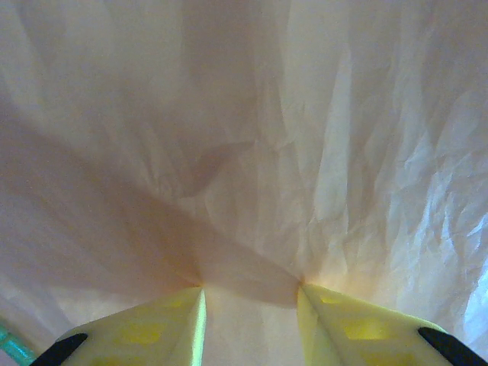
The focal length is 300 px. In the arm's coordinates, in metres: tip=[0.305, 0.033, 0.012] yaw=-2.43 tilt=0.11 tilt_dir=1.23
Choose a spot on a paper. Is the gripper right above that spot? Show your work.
Paper: pixel (246, 149)
Where the gripper would land: (252, 295)
Gap right in the picture ≈ 0.000 m
Gap up in the picture ≈ 0.050 m
Picture right, in the arm's axes = (cos(yaw), sin(yaw)) = (cos(-2.43), sin(-2.43)) = (-0.757, -0.653)
Picture up, in the arm's axes = (-sin(yaw), cos(yaw)) = (0.653, -0.757)
Move = gap right × picture right + gap up × picture up = 0.000 × (-0.757, -0.653) + 0.050 × (0.653, -0.757) = (0.033, -0.038) m
Target = tip + move = (0.305, 0.033) + (0.033, -0.038) = (0.338, -0.005) m
Distance to move = √(0.033² + (-0.038)²) = 0.050 m
Lined up (within 0.02 m)? 0.050 ≥ 0.02, so no
